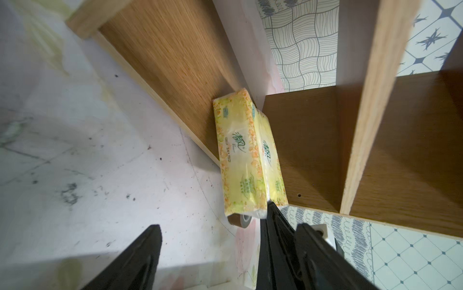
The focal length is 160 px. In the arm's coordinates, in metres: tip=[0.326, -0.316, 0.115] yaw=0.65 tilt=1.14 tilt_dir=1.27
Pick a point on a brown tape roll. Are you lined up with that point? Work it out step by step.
Brown tape roll: at (240, 220)
Where the gripper would land if lowered straight down: (133, 208)
Error right in the image ≈ 0.165 m
Error up in the image ≈ -0.057 m
Image right, in the arm's axes = (cos(yaw), sin(yaw)) = (cos(0.65), sin(0.65)) = (0.796, 0.605)
Image up, in the arm's axes = (-sin(yaw), cos(yaw)) = (-0.605, 0.796)
Move = error right · image right + error up · image up = 0.165 · (0.796, 0.605) + (-0.057) · (-0.605, 0.796) = (0.166, 0.054) m
Goal = tip + move = (0.326, -0.316) + (0.166, 0.054) = (0.492, -0.262) m
Length of the move = √(0.166² + 0.054²) = 0.175 m
Lined up (within 0.02 m)? 0.175 ≥ 0.02, so no
